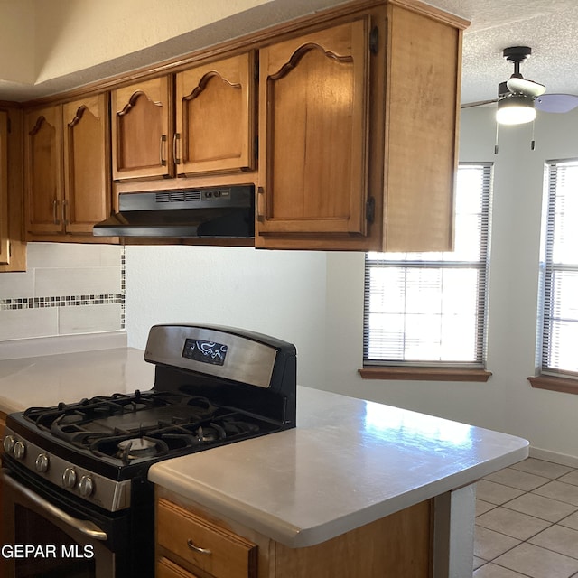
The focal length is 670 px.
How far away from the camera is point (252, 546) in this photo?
144cm

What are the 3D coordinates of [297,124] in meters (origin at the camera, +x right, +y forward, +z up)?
(0.02, 1.93, 0.48)

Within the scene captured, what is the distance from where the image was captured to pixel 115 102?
260cm

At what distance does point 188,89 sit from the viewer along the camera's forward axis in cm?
228

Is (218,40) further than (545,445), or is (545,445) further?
(545,445)

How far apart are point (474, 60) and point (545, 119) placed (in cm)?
174

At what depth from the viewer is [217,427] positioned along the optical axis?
1965 millimetres

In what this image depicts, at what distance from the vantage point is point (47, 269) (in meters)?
3.17

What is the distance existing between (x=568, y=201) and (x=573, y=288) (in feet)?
1.87

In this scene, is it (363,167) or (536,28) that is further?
(536,28)

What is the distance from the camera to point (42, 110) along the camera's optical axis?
9.71 ft

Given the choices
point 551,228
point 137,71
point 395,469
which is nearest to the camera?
point 395,469

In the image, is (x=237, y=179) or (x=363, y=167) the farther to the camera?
(x=237, y=179)

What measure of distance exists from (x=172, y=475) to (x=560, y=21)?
5.87 feet

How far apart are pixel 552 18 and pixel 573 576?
2.34 meters

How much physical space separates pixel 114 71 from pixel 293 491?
175cm

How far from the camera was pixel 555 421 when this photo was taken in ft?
14.6

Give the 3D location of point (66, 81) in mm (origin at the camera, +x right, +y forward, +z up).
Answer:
(-898, 2693, 836)

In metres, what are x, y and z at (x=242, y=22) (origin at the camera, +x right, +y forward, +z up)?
(-0.13, 1.93, 0.77)

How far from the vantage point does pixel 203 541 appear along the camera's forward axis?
157 cm

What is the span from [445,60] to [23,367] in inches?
84.7

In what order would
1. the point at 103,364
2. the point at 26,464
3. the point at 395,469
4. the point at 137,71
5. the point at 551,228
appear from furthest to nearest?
the point at 551,228 → the point at 103,364 → the point at 137,71 → the point at 26,464 → the point at 395,469

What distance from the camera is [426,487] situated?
1.57m
